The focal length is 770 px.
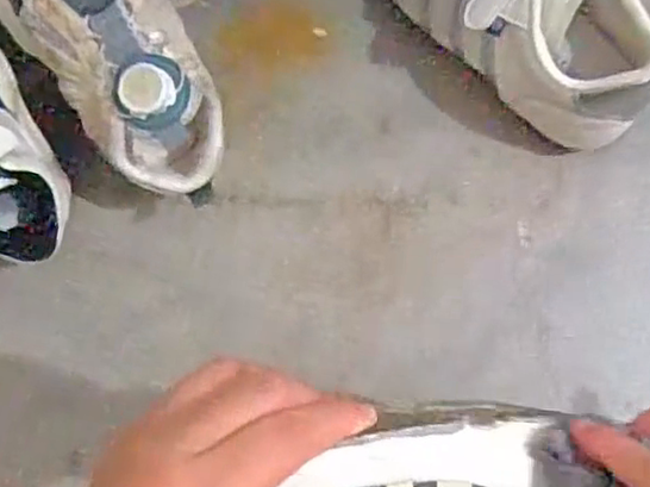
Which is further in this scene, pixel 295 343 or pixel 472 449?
pixel 295 343

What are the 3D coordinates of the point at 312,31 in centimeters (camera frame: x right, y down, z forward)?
(-0.9, -15.9, 57.9)

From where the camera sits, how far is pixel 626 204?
54.6 cm

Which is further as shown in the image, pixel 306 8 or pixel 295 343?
pixel 306 8

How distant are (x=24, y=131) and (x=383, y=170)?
0.772 ft

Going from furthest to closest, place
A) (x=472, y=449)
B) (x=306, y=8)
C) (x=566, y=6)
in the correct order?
(x=306, y=8) → (x=566, y=6) → (x=472, y=449)

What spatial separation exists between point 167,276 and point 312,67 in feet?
0.608

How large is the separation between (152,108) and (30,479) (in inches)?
10.91

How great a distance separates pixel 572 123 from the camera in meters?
0.498

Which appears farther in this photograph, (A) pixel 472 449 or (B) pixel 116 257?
(B) pixel 116 257

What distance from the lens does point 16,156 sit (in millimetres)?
445

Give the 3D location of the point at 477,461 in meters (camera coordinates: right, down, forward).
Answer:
(0.062, 0.088, 0.310)

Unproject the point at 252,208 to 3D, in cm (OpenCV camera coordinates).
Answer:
(-5.0, -2.4, 53.6)

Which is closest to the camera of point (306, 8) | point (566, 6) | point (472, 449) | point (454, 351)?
point (472, 449)

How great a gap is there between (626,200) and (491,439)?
0.297m

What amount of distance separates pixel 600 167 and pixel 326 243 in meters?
0.202

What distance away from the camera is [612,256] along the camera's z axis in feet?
1.767

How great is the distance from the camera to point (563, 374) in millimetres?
519

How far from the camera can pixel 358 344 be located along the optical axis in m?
0.525

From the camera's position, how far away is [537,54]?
47.2 centimetres

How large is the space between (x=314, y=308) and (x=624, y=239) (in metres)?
0.224

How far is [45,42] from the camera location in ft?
1.442

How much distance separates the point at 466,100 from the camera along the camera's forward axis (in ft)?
1.800
